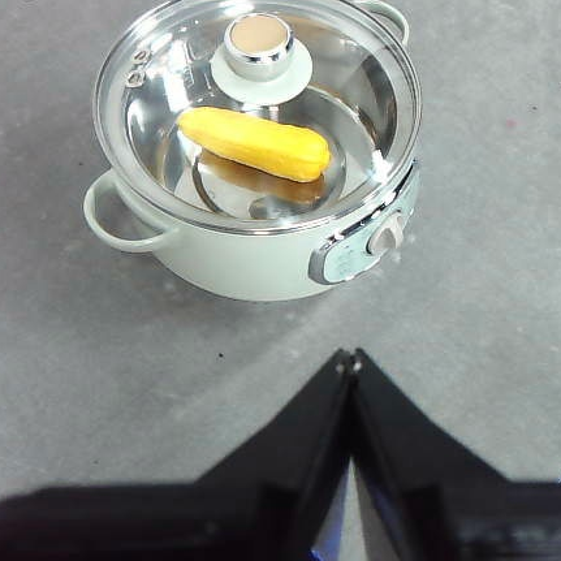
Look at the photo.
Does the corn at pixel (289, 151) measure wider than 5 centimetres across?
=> no
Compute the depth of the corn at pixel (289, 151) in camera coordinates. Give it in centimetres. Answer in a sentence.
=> Along the camera's viewing axis, the corn at pixel (289, 151) is 45.2 centimetres out.
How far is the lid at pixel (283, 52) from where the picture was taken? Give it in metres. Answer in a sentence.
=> The range from the camera to the lid at pixel (283, 52) is 0.394 metres.
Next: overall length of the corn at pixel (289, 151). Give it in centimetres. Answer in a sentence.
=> The estimated length of the corn at pixel (289, 151) is 12.9 centimetres.
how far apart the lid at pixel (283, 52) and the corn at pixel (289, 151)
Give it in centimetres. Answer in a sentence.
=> A straight line from the lid at pixel (283, 52) to the corn at pixel (289, 151) would be 8.1 centimetres long.
